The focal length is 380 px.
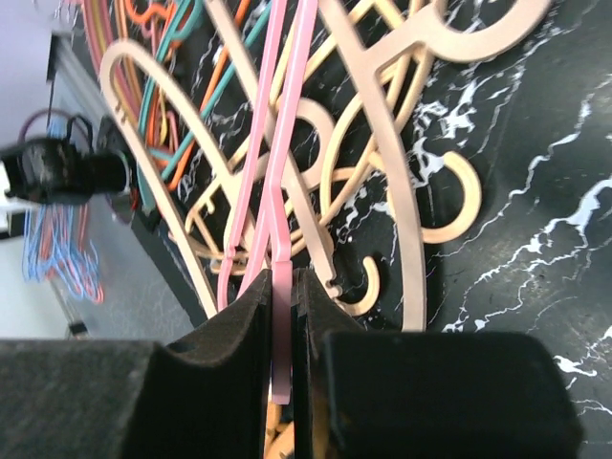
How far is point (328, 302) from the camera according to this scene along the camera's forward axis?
0.103 m

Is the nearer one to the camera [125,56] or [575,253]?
[575,253]

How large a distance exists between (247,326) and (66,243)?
77.9 centimetres

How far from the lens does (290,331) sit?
119mm

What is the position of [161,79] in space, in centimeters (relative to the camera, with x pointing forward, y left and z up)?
(38.5, 15.0, 15.8)

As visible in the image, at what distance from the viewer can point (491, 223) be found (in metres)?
0.258

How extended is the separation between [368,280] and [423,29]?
194 millimetres

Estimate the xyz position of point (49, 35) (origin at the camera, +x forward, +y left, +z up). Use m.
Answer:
(0.640, 0.443, 0.339)

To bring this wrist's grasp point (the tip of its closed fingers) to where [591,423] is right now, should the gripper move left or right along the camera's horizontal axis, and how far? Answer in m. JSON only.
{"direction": "right", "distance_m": 0.030}

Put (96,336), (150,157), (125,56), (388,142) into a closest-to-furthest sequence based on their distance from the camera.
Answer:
1. (388,142)
2. (150,157)
3. (125,56)
4. (96,336)

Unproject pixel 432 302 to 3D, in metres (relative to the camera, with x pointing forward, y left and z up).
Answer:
(0.295, -0.099, -0.055)

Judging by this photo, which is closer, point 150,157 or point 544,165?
point 544,165

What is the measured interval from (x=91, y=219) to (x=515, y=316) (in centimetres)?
70.5

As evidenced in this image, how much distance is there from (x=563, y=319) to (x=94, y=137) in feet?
2.261

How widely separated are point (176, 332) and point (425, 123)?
466mm

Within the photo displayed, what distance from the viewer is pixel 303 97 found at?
339mm

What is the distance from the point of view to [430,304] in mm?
296

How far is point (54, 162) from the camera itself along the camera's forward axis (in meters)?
0.453

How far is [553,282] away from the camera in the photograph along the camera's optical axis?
0.788 ft

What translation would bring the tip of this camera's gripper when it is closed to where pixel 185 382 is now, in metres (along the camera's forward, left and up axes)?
(-0.105, 0.006, -0.001)

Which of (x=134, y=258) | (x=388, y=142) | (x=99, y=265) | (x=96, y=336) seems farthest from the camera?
(x=96, y=336)

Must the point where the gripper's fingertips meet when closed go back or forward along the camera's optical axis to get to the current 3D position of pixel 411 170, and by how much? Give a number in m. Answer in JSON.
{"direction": "forward", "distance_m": 0.138}

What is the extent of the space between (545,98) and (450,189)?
0.079 m

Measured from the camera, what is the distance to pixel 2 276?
3.080 feet

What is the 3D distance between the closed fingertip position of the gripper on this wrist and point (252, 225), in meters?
0.224

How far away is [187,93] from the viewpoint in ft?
1.462

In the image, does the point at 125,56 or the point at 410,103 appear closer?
the point at 410,103
